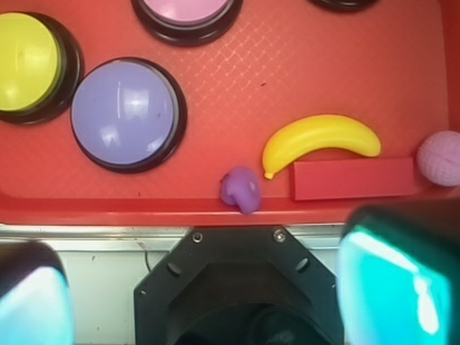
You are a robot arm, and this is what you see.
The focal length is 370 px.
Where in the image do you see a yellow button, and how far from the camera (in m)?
x=10, y=61, 0.241 m

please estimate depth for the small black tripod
not visible

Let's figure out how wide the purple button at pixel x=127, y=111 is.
roughly 0.075 m

